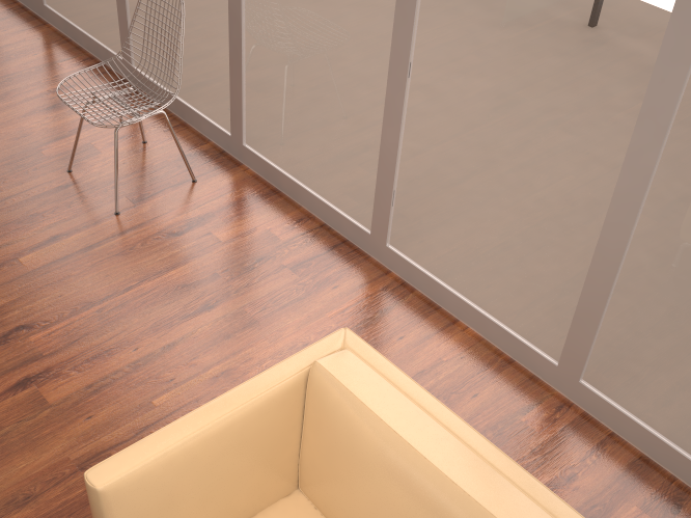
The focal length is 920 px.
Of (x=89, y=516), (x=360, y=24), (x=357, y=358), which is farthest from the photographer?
(x=360, y=24)

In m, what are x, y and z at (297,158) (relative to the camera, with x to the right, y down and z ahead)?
(-0.22, -0.46, 4.26)

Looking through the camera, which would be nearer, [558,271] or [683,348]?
[683,348]

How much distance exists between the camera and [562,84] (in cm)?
300

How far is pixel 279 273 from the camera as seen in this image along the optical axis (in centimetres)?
399

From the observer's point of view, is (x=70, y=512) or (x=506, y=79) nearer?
(x=70, y=512)

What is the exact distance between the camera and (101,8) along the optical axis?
203 inches

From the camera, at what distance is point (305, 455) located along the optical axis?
99.9 inches

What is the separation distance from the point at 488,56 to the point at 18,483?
7.08 ft

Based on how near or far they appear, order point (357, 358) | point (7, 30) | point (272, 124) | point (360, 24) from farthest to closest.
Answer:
1. point (7, 30)
2. point (272, 124)
3. point (360, 24)
4. point (357, 358)

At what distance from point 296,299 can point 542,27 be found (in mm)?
1498

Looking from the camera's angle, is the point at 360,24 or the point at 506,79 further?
the point at 360,24

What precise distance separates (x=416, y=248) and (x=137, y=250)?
4.07ft

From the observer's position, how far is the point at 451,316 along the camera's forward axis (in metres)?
3.85

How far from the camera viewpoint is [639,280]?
306 centimetres

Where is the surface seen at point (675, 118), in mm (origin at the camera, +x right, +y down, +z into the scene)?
(940, -396, 2751)

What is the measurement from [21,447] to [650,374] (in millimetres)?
2197

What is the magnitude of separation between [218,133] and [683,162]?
2.53 m

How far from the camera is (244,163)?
4.64m

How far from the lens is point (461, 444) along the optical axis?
225 centimetres

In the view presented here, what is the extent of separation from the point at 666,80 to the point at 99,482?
191 cm

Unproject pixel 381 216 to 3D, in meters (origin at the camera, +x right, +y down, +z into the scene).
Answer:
(0.15, -0.18, 3.94)

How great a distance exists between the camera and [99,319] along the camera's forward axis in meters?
3.69
